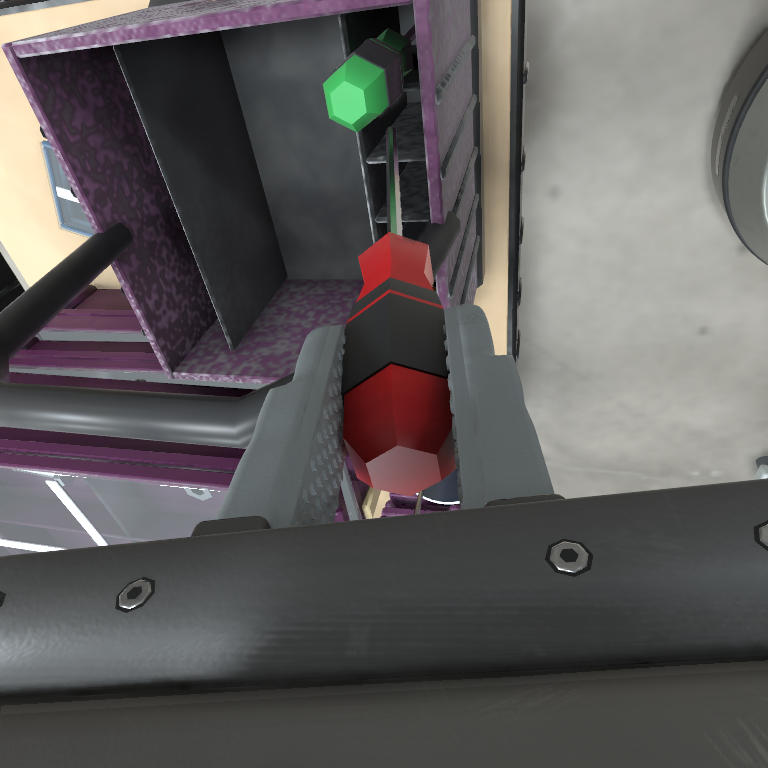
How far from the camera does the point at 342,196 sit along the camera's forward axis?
510 mm

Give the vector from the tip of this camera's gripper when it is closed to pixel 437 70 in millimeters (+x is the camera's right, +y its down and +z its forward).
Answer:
(24, -156, 135)

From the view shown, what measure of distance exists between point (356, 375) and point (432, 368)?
19 millimetres

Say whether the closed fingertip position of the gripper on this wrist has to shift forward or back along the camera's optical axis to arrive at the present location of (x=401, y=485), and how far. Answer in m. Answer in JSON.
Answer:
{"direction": "back", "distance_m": 0.029}

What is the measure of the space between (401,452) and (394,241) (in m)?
0.086

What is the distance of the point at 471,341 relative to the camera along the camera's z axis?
0.412ft

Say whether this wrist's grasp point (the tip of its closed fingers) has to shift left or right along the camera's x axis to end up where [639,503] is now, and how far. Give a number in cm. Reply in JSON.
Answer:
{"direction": "right", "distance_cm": 2.5}

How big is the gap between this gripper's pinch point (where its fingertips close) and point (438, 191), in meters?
0.196

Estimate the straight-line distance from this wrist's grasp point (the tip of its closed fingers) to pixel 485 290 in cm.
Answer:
44.8

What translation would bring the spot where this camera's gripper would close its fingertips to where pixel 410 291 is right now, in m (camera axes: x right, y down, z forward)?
(0.003, -0.016, 0.000)

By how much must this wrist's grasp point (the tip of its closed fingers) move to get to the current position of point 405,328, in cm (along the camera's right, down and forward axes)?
(0.1, -0.3, -1.6)

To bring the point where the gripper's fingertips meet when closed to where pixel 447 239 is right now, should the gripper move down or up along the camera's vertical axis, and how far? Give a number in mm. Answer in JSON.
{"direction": "up", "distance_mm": 77}

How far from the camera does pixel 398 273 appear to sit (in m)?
0.162

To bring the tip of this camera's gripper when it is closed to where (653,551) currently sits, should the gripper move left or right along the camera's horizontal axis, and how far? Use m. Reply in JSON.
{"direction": "right", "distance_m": 0.024}

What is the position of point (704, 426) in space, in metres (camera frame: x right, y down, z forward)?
(0.941, 0.125, 1.586)

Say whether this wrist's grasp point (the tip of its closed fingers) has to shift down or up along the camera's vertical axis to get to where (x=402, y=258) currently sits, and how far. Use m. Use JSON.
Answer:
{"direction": "up", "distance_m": 0.030}

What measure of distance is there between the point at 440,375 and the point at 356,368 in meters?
0.021

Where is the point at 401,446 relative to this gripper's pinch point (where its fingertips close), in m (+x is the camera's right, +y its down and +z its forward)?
(0.000, 0.024, -0.038)

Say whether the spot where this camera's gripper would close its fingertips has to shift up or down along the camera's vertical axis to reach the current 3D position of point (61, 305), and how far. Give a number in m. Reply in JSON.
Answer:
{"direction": "up", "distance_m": 0.040}

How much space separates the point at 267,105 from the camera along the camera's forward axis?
0.471 meters
